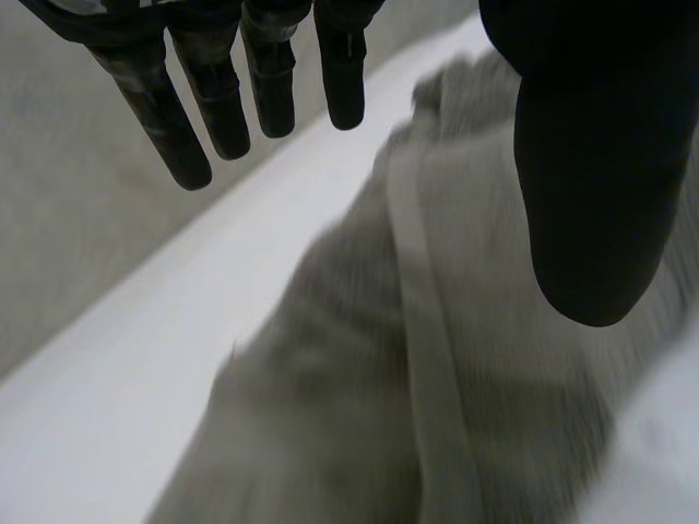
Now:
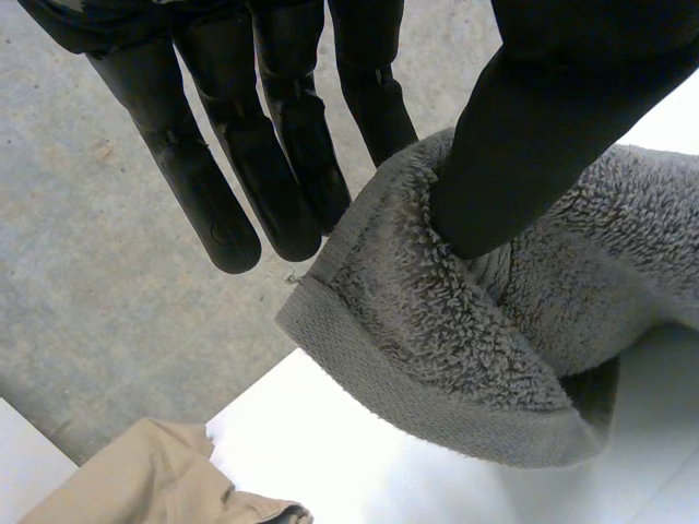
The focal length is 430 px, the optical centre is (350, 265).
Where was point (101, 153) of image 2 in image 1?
out of view
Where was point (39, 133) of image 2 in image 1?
out of view
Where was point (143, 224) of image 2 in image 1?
out of view
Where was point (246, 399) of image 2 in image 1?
out of view
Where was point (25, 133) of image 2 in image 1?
out of view
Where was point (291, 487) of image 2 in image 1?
out of view
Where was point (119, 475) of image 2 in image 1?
out of view
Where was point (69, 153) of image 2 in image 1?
out of view
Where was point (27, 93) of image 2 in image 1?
out of view
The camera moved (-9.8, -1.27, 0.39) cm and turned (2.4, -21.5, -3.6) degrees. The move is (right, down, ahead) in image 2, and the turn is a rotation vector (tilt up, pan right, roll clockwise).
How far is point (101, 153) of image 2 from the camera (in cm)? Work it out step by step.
In image 1: out of view, so can't triangulate
Depth by eye ≈ 60.3 cm
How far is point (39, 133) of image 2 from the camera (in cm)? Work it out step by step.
In image 1: out of view, so can't triangulate
Depth by eye ≈ 58.0 cm
